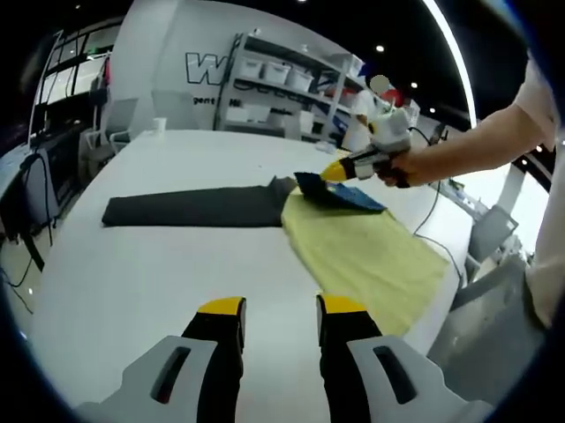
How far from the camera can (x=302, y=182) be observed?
394 mm

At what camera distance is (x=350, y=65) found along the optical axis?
213.6 cm

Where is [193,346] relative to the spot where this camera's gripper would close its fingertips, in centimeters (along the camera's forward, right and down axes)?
(-7.3, -3.3, 0.2)

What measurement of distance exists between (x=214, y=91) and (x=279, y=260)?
2.646m

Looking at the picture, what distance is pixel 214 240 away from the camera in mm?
242

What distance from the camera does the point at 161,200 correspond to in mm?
277

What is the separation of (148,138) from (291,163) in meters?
0.625

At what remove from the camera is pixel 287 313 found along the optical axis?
176mm

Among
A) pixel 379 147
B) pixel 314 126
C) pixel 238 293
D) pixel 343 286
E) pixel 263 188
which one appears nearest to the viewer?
pixel 238 293

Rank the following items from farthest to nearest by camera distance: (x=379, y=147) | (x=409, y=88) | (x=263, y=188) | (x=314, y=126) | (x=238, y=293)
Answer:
(x=409, y=88), (x=314, y=126), (x=263, y=188), (x=379, y=147), (x=238, y=293)

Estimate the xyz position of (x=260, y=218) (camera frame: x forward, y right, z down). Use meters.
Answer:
(0.311, -0.042, 0.012)

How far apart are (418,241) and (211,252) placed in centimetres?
46.7

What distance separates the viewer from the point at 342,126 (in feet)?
11.067

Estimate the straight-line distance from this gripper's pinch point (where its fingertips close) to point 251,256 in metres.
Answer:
0.118

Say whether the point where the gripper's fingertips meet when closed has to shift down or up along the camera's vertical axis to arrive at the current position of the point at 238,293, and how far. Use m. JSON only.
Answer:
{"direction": "down", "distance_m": 0.038}

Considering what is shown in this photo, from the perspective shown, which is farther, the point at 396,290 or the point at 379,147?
the point at 379,147

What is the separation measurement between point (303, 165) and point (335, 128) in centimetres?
315.7

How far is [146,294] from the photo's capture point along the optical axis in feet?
0.455

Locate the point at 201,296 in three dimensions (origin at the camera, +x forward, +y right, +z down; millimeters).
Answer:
(165, -87, 88)

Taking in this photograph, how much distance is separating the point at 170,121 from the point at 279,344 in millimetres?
1201

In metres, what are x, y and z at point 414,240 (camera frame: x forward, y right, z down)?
(0.387, 0.322, 0.073)

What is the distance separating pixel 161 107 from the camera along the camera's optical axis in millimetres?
766

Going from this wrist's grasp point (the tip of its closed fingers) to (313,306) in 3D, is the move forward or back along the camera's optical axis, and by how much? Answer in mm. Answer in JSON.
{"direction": "forward", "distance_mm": 66}

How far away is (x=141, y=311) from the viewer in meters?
0.121

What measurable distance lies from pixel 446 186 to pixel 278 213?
11.975 feet

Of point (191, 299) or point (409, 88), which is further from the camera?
point (409, 88)

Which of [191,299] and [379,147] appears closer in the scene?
[191,299]
